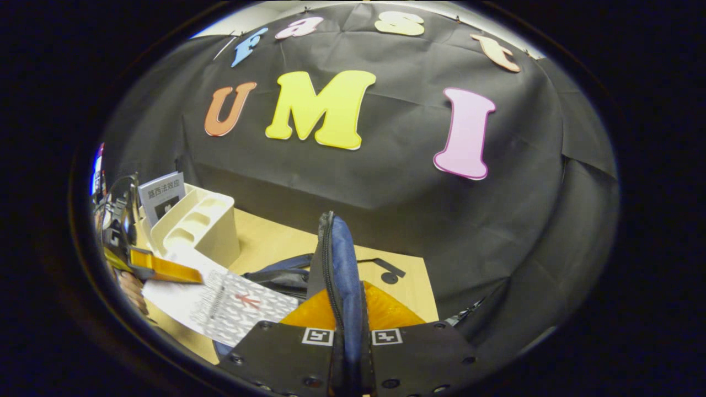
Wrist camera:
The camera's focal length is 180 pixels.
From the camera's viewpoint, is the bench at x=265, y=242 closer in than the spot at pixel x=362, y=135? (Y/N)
N

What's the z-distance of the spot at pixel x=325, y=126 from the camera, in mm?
473 mm

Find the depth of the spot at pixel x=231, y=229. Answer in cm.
38.5 cm

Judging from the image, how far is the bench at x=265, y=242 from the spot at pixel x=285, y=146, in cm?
36.0 cm

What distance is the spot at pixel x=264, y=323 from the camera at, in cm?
6.5 cm

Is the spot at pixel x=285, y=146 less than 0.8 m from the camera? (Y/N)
Y

